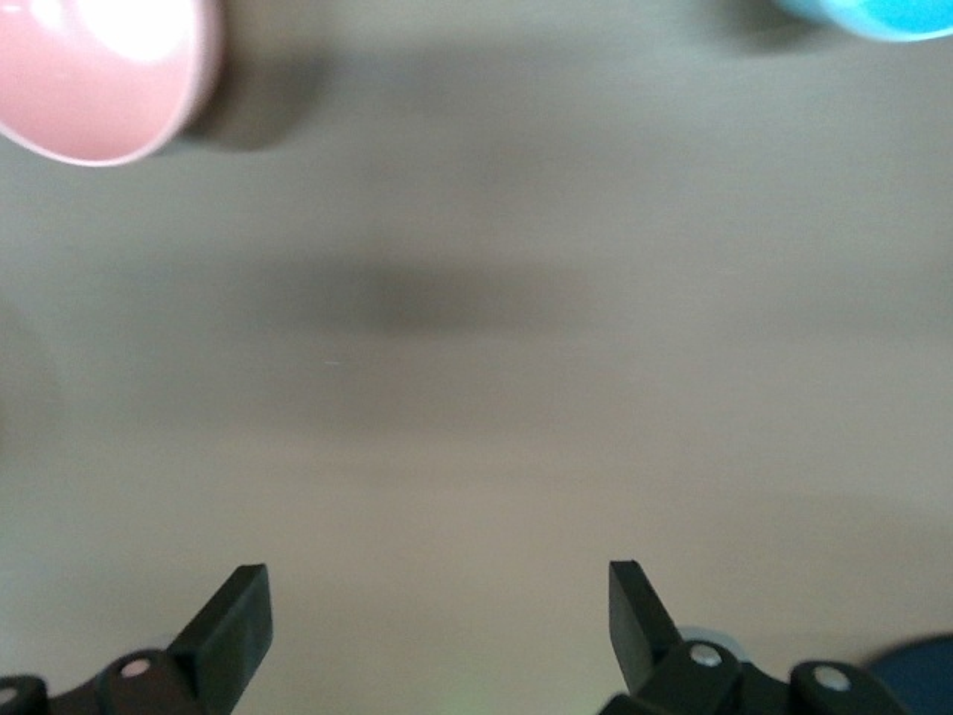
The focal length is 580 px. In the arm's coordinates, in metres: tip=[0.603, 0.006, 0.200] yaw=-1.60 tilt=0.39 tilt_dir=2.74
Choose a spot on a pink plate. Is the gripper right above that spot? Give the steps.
Pink plate: pixel (104, 78)
Spot straight below the gripper: (507, 302)
Error right in the picture ~ -0.211 m
Error up in the picture ~ 0.124 m
Picture right, in the arm's axes = (cos(yaw), sin(yaw)) = (cos(-1.60), sin(-1.60)) = (-0.029, -1.000)
Picture up, in the arm's axes = (-sin(yaw), cos(yaw)) = (1.000, -0.029)
Move = error right * picture right + error up * picture up = -0.211 * (-0.029, -1.000) + 0.124 * (1.000, -0.029) = (0.130, 0.207) m
Target = tip + move = (0.603, 0.006) + (0.130, 0.207) = (0.733, 0.213) m
Length of the move = sqrt(0.130**2 + 0.207**2) = 0.244 m
Lined up (within 0.02 m)? 0.244 >= 0.02, so no
